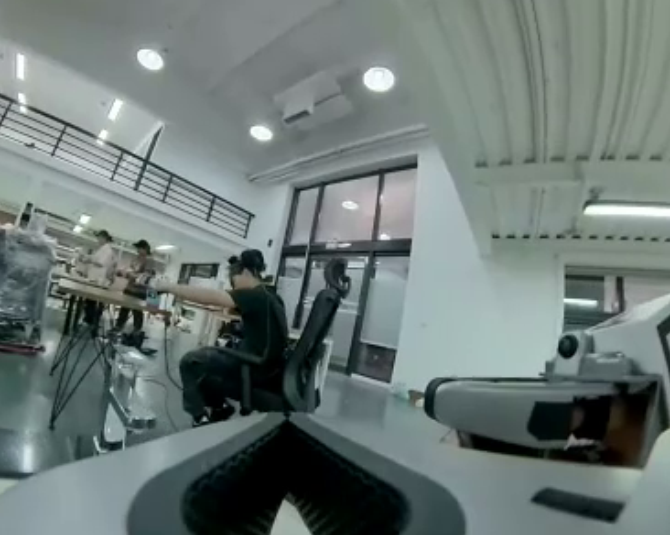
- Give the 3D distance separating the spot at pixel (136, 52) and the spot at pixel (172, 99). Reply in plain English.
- The spot at pixel (172, 99) lies at a distance from the spot at pixel (136, 52) of about 1.33 m.
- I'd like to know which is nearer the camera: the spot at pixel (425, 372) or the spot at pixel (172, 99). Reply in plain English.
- The spot at pixel (425, 372) and the spot at pixel (172, 99) differ in depth, and the closer of them is the spot at pixel (425, 372).
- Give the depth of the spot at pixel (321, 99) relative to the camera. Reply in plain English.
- The distance between the lens and the spot at pixel (321, 99) is 5.22 m.
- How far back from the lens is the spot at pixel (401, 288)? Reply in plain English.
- The picture puts the spot at pixel (401, 288) at a depth of 5.20 m.
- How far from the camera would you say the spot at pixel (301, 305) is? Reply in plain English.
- The distance between the lens and the spot at pixel (301, 305) is 6.33 m.
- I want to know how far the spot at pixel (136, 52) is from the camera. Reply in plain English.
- The spot at pixel (136, 52) lies at roughly 3.90 m from the camera.
